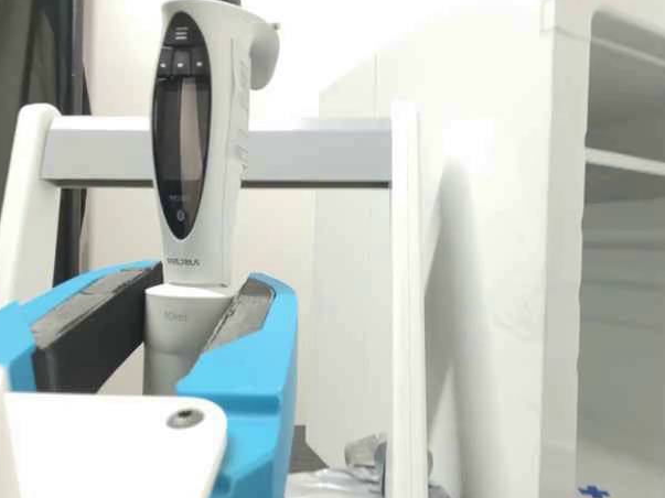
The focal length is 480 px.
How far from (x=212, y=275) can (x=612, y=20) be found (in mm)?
327

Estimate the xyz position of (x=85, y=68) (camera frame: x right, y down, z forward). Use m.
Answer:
(-0.579, -0.425, 1.147)

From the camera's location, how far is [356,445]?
1.397 ft

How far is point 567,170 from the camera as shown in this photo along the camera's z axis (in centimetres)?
29.3

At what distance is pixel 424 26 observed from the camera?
1.295 feet

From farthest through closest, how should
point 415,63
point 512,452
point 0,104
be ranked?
point 0,104, point 415,63, point 512,452

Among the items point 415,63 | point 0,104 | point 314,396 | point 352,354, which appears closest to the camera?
point 415,63

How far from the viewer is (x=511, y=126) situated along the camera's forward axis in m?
0.31

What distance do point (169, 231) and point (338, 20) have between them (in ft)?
3.82

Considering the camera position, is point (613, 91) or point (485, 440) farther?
point (613, 91)

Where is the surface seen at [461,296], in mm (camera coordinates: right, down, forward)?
(94, 35, 351)

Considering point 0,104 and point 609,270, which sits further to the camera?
point 0,104

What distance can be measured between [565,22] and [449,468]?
0.31 meters

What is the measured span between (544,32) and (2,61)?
47.39 inches

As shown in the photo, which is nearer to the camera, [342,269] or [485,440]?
[485,440]

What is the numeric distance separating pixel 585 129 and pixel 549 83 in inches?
1.53

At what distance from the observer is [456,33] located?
1.178 ft

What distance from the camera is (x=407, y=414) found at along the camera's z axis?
29.3 centimetres

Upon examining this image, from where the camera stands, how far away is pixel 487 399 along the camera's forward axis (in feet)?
1.07

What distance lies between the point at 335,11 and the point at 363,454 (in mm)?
1056

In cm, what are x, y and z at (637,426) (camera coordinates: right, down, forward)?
(32.5, 19.0, 51.5)

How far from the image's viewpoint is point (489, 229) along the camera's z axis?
1.072 ft

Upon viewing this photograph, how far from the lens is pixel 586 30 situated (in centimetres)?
29.6
